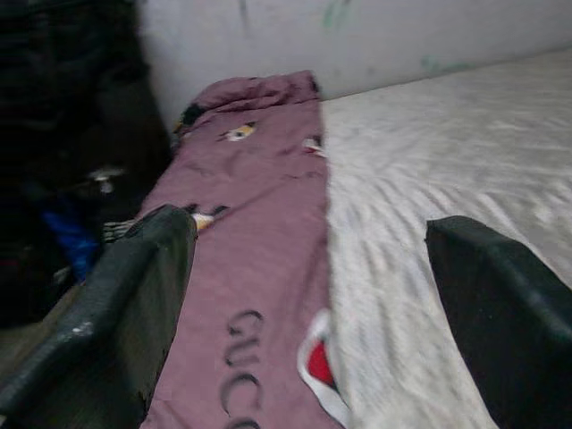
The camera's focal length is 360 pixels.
What's the camera's distance to the spot at 466,129 in metres?
Answer:
0.852 meters
So how far away from us is the spot at 197,378 in this picture in metres?
Answer:
0.399 meters
How far is the spot at 476,142 located from the spot at 461,209 in metres?
Answer:
0.272 meters
Tell me how far into the scene the spot at 264,105 sits, measured from the camera. Use metres.
Answer:
1.260 meters
